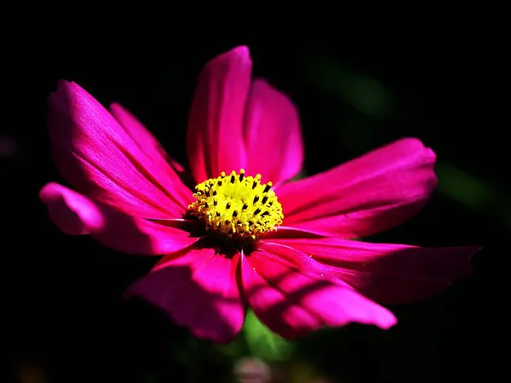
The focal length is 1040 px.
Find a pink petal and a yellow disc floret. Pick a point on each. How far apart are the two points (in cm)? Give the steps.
Pink petal: pixel (381, 266), depth ≈ 16.6 cm
Yellow disc floret: pixel (237, 206), depth ≈ 17.7 cm
Offset in the image plane ≈ 2.5 cm
Depth offset = 17.7 − 16.6 = 1.1 cm
Straight-line distance = √(offset in the image plane² + depth offset²) = √(2.5² + 1.1²) = 2.7 cm
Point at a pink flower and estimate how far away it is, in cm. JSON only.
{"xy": [244, 210], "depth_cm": 17.7}
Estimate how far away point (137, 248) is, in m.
0.152
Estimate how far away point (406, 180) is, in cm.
18.5
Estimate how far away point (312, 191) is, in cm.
19.0
